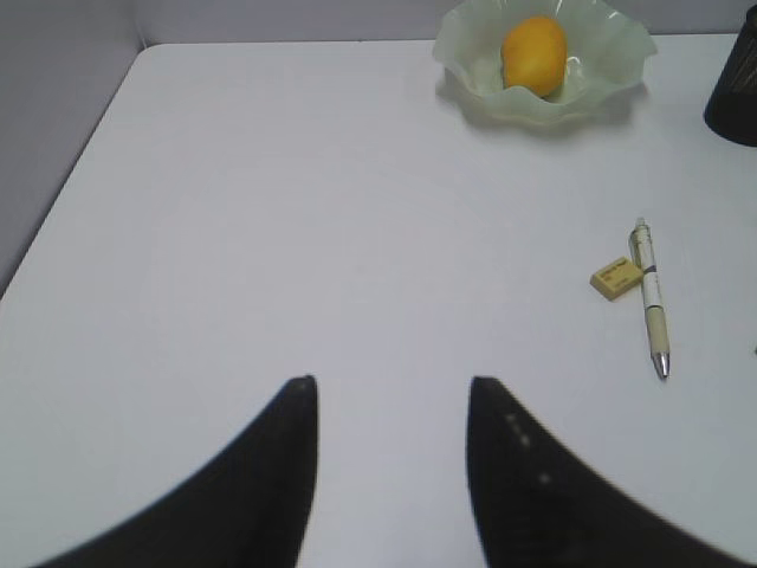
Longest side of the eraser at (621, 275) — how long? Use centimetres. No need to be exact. The physical length of the eraser at (621, 275) comes to roughly 3 centimetres.
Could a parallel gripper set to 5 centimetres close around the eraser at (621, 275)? Yep
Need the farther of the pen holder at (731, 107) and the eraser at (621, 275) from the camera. For the pen holder at (731, 107) versus the eraser at (621, 275), the deeper object is the pen holder.
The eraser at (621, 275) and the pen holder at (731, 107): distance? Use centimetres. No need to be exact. As the crow flies, the eraser at (621, 275) to the pen holder at (731, 107) is 23 centimetres.
